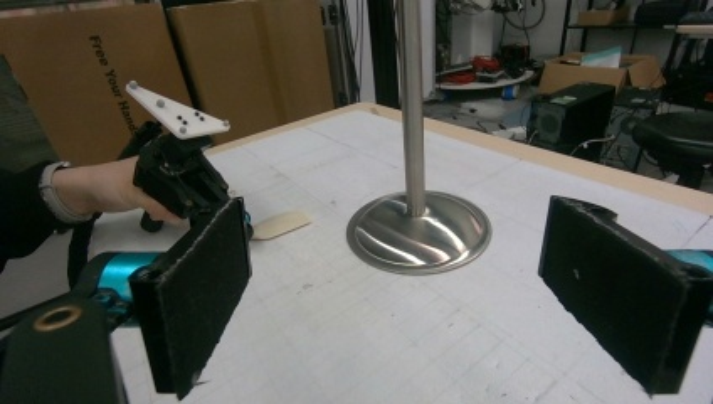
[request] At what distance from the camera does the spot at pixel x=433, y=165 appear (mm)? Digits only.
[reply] 496
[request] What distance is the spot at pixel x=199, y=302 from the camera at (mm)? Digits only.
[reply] 73
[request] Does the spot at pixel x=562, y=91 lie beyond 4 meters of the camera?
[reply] no
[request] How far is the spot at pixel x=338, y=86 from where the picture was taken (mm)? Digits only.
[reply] 2390
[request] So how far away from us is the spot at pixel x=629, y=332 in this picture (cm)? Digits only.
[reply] 6.9
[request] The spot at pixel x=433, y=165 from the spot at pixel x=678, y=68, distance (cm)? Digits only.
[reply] 267.2
